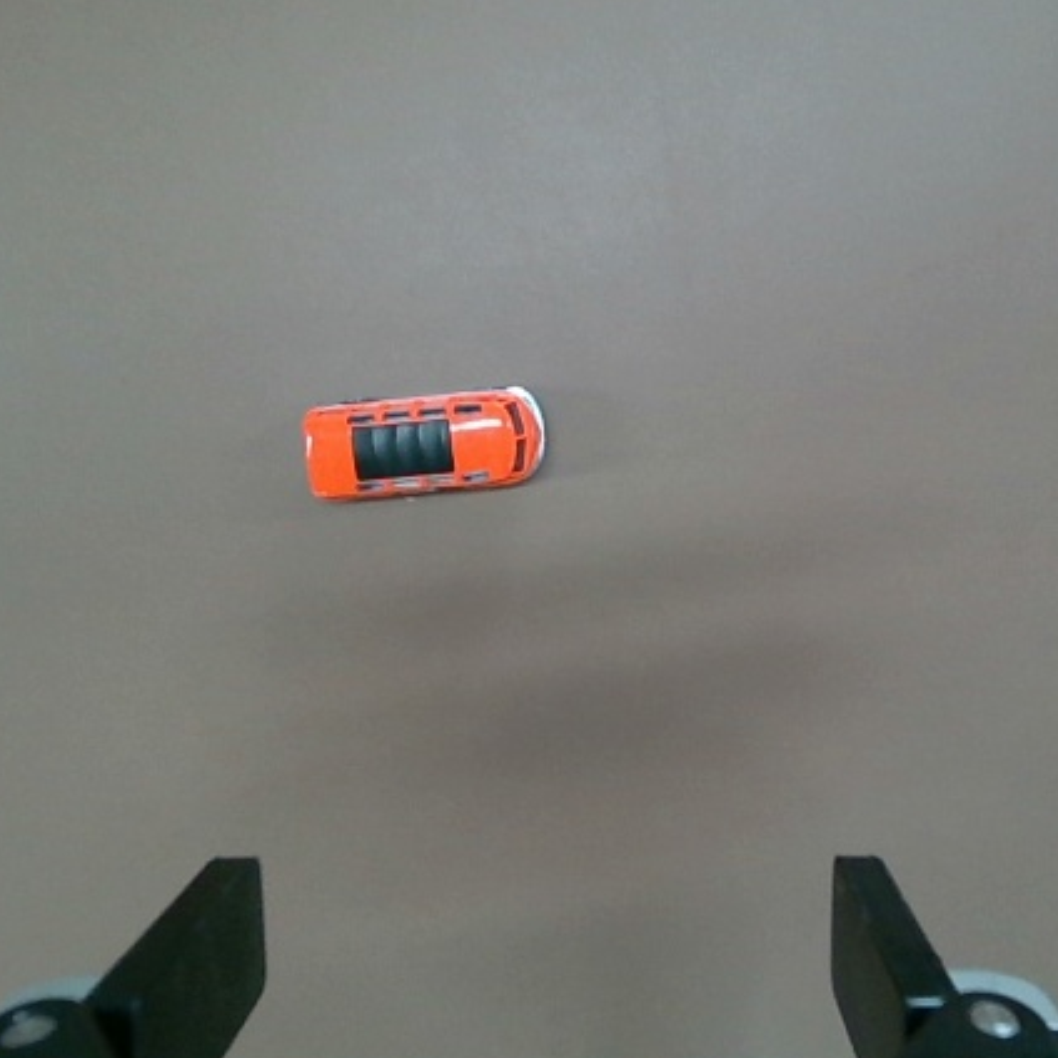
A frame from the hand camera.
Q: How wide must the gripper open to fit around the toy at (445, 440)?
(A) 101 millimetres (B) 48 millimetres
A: (B)
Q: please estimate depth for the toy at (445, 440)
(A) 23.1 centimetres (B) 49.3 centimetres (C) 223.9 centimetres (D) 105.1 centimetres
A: (B)
